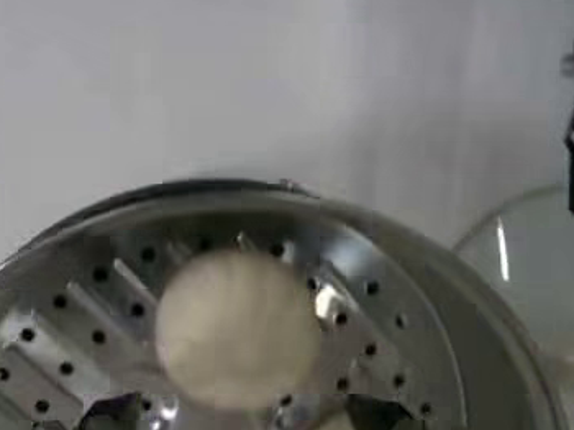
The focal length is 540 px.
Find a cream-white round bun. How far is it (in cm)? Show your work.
Location: (238, 329)
Opposite edges: (156, 329), (318, 329)
Apparent size = 318 - 156 = 162 px
True size ≈ 7.3 cm
Depth = focal length * true size / apparent size = 540 * 7.3 / 162 = 24.3 cm
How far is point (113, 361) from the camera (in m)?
0.262
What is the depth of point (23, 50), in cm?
36.3
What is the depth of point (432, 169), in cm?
41.9
